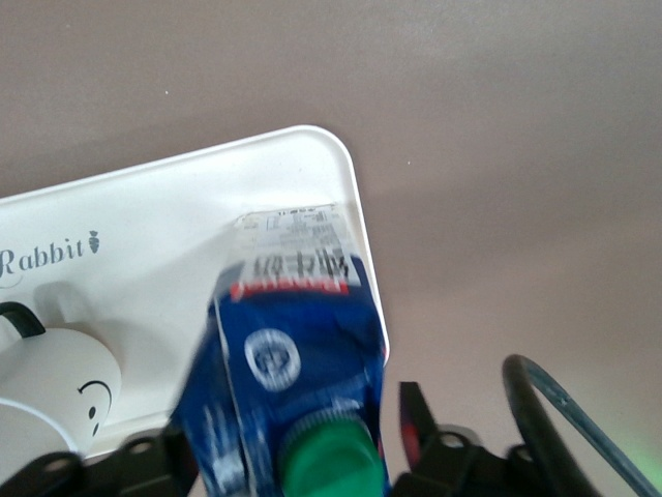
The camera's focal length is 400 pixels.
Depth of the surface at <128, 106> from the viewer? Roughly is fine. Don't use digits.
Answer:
Twenty-six centimetres.
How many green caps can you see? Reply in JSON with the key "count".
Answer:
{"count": 1}
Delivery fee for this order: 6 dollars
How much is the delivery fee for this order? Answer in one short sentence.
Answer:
The delivery fee is 6 dollars.
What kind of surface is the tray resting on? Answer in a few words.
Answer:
A plain grey-brown surface
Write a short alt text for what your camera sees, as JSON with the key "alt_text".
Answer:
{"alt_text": "A blue carton with a green cap on a white tray, next to a white mug with a face drawn on it"}
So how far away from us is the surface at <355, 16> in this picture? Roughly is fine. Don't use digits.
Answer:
Twenty-six centimetres.
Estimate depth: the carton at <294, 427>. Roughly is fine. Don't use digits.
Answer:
Eleven centimetres.
